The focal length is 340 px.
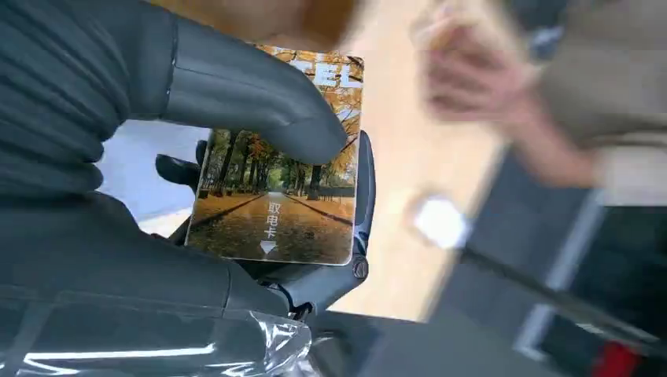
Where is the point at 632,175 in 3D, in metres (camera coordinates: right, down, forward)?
(0.493, -0.025, 0.556)

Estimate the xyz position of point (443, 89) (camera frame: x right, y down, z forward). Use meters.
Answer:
(0.143, -0.133, 0.445)

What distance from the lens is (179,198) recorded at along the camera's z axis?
0.992ft

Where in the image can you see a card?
(279, 197)

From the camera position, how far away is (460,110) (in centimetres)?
46.0

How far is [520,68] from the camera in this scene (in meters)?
0.542

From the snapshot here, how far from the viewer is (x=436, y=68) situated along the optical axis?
17.04 inches

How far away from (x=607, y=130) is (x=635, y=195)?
0.181 meters

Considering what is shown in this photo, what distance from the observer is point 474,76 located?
0.436 meters

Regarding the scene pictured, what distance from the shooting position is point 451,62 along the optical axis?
0.429 meters

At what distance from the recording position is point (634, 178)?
55.6 cm

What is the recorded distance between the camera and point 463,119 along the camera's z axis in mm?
471
